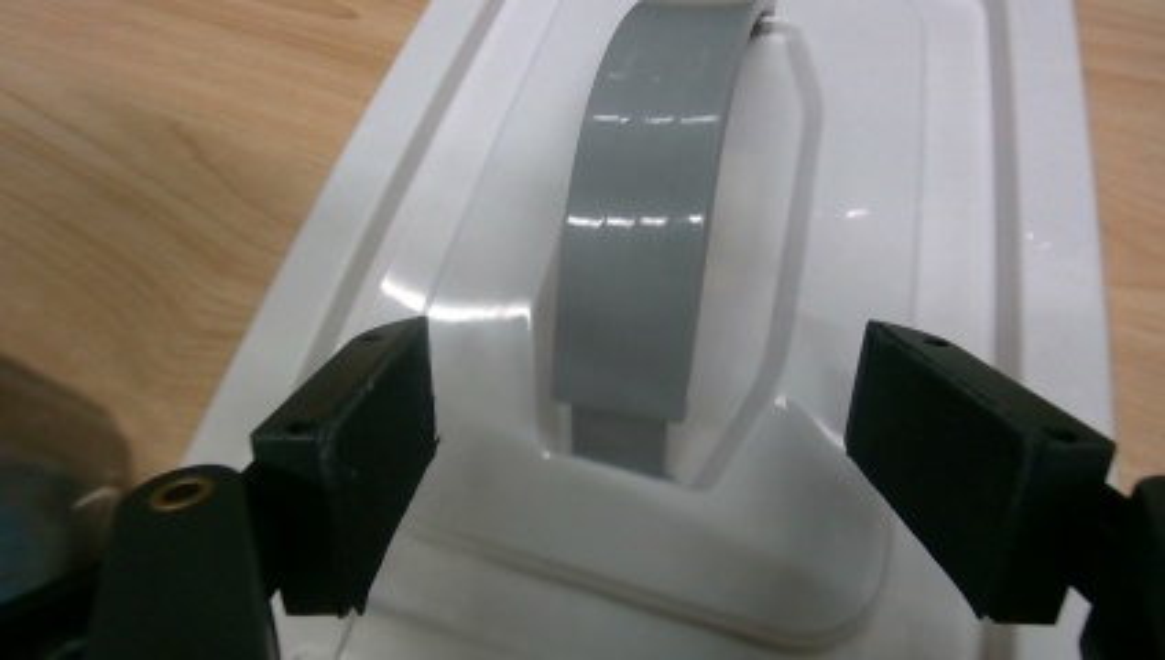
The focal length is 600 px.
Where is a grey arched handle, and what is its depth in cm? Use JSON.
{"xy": [633, 246], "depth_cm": 9.8}
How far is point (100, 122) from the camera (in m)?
0.17
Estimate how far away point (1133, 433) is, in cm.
12.0
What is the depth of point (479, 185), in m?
0.15
